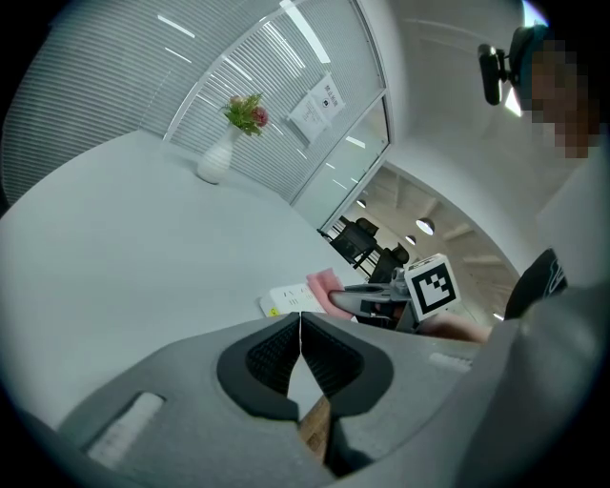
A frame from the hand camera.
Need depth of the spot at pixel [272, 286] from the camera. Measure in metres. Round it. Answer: About 0.23 m
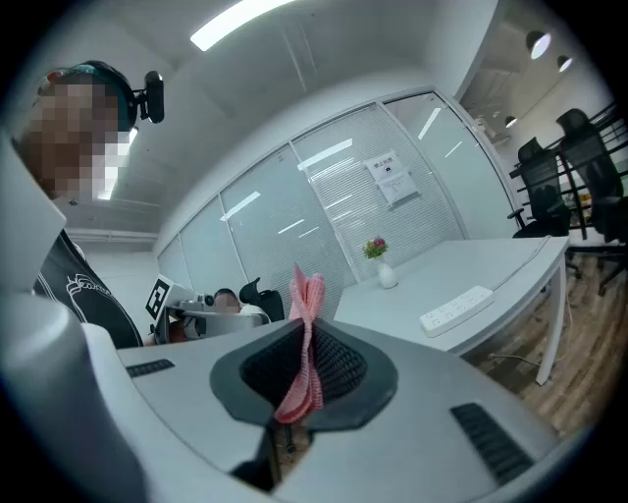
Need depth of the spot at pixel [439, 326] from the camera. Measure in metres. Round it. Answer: About 0.29 m
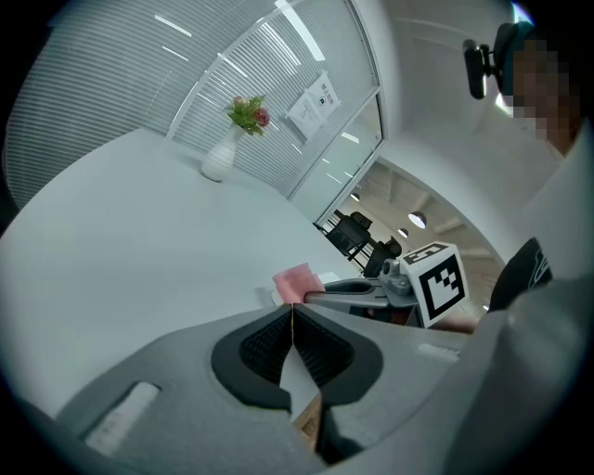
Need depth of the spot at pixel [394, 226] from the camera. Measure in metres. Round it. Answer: About 3.71 m
